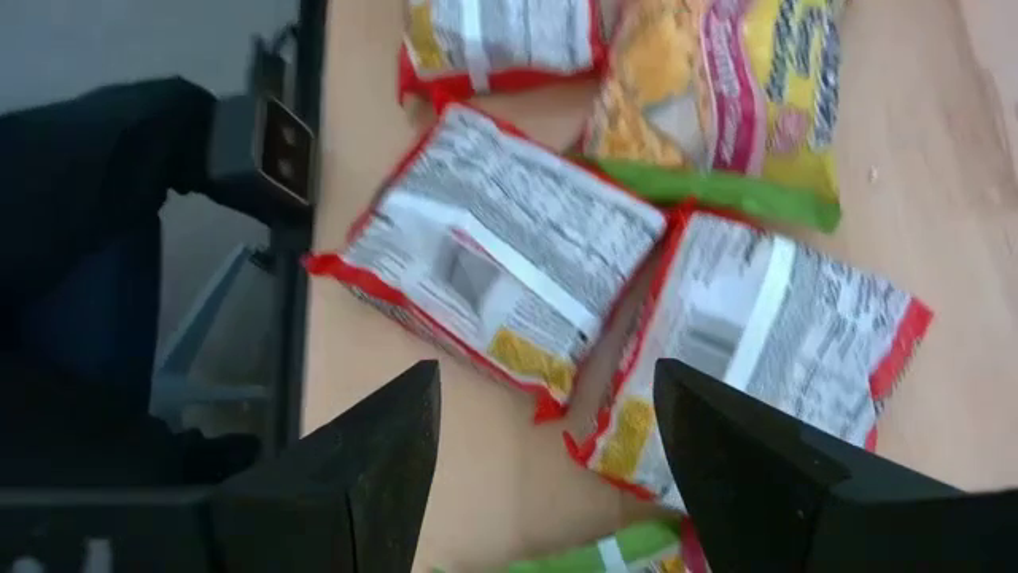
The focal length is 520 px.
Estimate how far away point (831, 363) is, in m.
0.19
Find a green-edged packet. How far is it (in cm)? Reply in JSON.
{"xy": [772, 201], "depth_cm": 21.9}
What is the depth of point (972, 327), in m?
0.22
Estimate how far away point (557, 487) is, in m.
0.23
